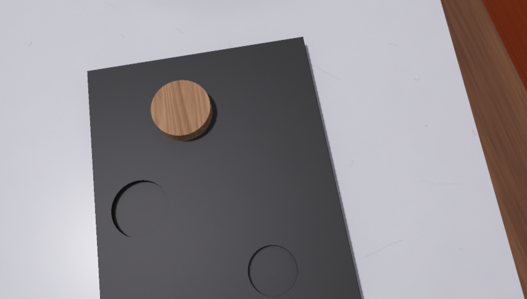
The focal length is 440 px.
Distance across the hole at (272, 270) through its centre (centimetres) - 2.8 centimetres
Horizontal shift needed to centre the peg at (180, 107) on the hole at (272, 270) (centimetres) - 11.1 centimetres
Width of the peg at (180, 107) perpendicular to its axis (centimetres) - 3.7 centimetres
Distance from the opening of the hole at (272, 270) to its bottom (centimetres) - 0.3 centimetres
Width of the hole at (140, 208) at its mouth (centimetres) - 3.5 centimetres
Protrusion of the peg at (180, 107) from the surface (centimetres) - 1.0 centimetres
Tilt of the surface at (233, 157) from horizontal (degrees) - 0°
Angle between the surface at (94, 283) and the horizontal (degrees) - 0°
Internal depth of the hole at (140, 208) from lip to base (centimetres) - 0.5 centimetres
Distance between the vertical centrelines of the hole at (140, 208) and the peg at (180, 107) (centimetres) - 6.5 centimetres
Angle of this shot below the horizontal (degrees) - 73°
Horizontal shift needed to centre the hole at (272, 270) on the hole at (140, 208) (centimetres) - 8.6 centimetres
